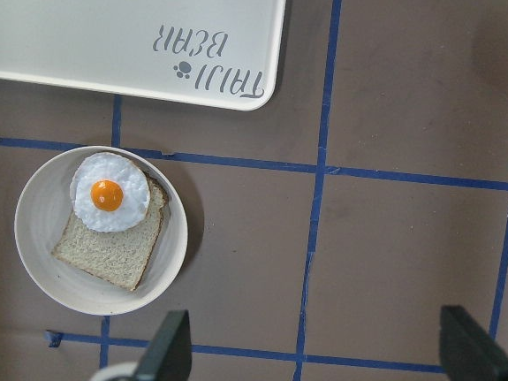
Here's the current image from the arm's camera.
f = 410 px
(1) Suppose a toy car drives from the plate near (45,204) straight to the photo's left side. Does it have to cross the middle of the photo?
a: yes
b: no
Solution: b: no
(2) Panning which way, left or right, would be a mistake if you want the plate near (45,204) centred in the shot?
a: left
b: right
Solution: b: right
